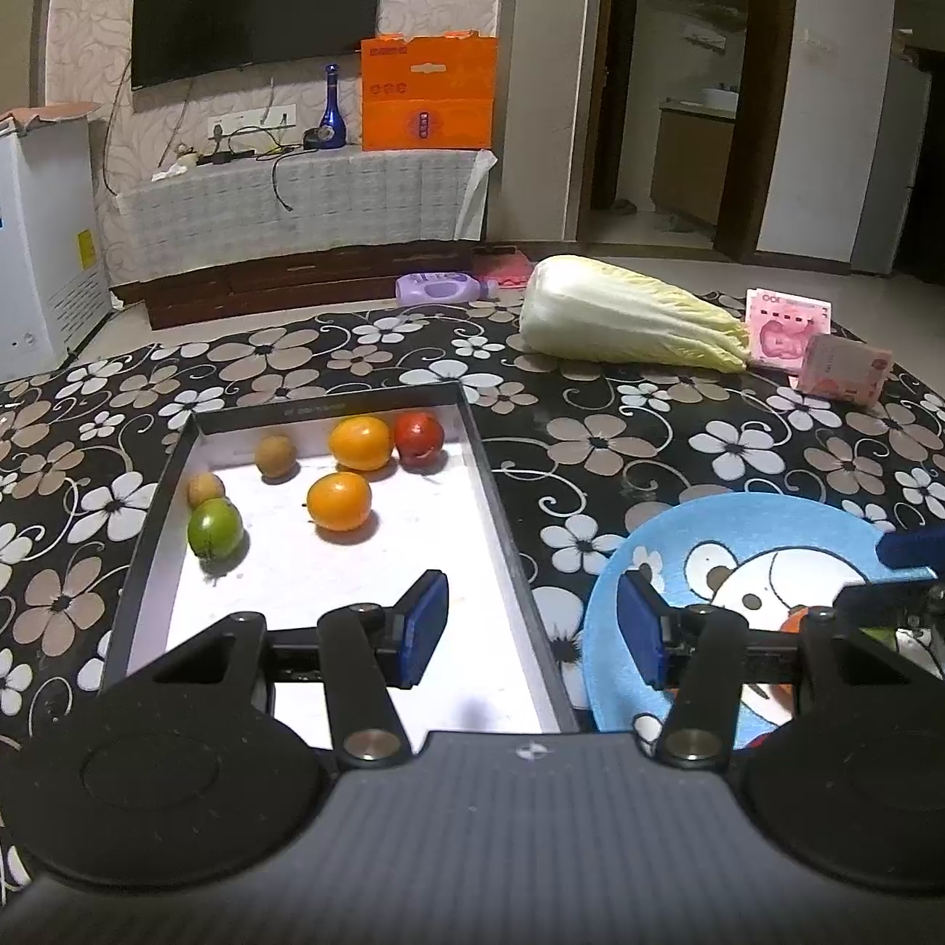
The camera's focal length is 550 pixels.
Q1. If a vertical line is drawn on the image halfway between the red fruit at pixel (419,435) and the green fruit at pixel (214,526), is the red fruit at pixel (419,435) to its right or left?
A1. Right

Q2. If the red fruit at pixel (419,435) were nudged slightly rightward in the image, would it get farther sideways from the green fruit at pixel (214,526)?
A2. Yes

